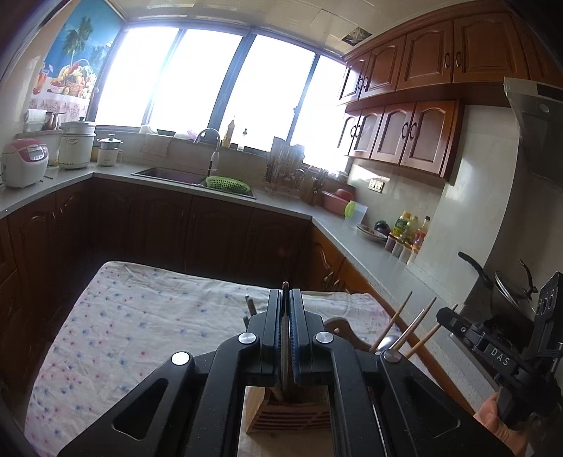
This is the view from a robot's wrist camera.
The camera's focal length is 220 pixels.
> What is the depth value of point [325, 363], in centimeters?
7.0 centimeters.
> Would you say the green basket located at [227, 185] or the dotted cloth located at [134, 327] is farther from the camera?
The green basket.
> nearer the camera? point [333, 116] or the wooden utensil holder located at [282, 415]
The wooden utensil holder located at [282, 415].
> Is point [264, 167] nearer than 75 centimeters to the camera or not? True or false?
False.
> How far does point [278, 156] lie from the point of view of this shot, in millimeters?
1505 millimeters.
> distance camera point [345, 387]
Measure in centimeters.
5.3 centimeters.
